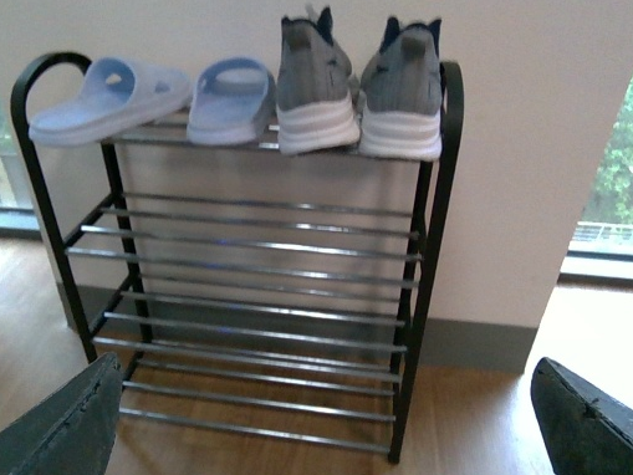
An arm moving in from the image's left side grabs the first object it reaches horizontally. Which is it, the shoe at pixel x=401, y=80 or the slipper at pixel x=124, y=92?
Answer: the slipper
Poking the slipper so it moves away from the image's vertical centre line: left or right side?
Answer: right
